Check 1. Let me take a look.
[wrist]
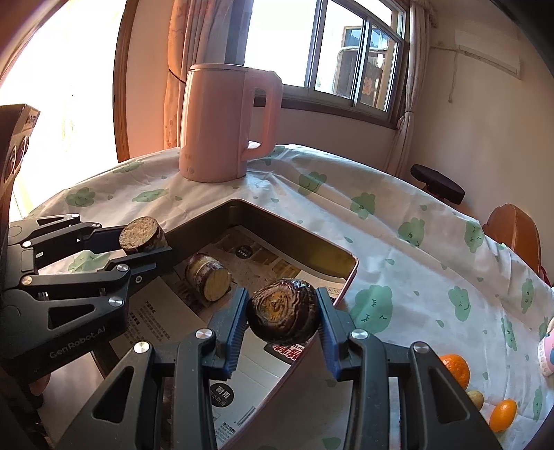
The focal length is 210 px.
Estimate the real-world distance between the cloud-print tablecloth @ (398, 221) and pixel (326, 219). About 12.4 cm, straight-line.
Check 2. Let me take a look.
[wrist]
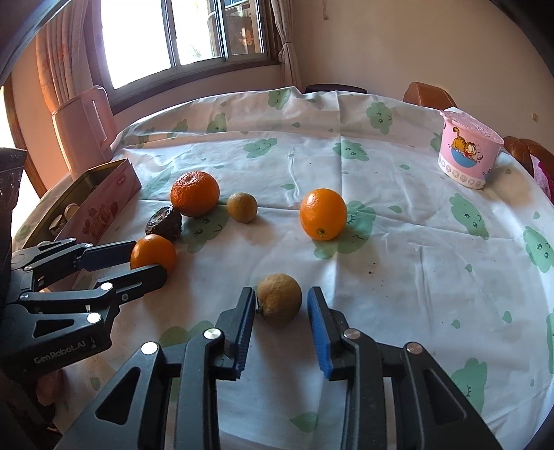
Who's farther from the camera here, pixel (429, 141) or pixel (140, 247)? Pixel (429, 141) lies farther out.
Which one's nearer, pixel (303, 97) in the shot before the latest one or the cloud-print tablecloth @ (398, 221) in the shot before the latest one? The cloud-print tablecloth @ (398, 221) in the shot before the latest one, it seems.
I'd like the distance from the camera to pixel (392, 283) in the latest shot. 12.7 cm, roughly.
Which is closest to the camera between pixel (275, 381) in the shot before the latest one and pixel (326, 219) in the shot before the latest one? The nearer one is pixel (275, 381) in the shot before the latest one.
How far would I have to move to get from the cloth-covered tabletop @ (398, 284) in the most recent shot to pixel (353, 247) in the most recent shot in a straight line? About 4.3 cm.
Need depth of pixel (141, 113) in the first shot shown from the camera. Pixel (141, 113) in the first shot shown sits about 69.3 cm away.
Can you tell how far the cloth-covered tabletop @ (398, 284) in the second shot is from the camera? Somewhere near 12.6 cm.
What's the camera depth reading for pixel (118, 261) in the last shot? Its depth is about 13.8 cm.
